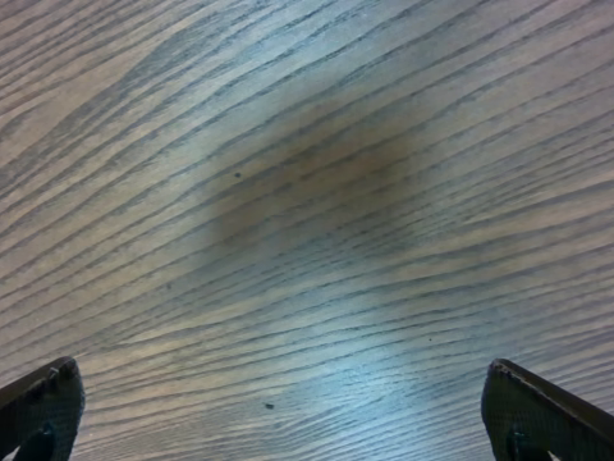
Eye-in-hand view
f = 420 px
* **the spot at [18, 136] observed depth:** 17.9 centimeters
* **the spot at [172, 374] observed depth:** 21.4 centimeters
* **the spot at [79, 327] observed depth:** 20.8 centimeters
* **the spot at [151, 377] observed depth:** 21.5 centimeters
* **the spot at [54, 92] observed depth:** 17.3 centimeters
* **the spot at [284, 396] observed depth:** 21.5 centimeters
